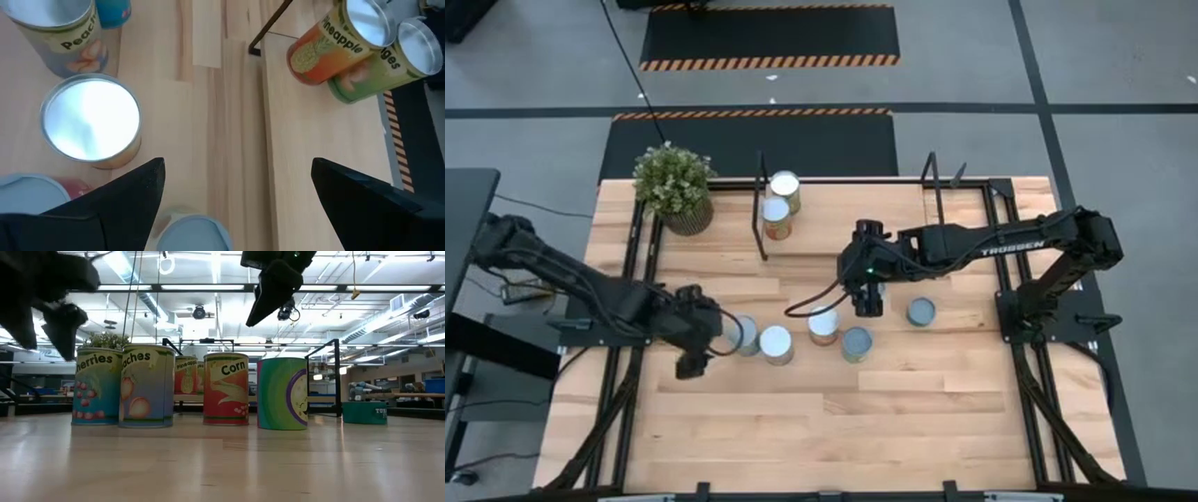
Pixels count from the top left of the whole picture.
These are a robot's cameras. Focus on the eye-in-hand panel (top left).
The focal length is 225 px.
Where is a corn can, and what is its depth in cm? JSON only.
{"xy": [91, 122], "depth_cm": 16.3}
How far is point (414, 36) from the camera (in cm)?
25.1
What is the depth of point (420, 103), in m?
1.741
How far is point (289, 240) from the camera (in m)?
0.250
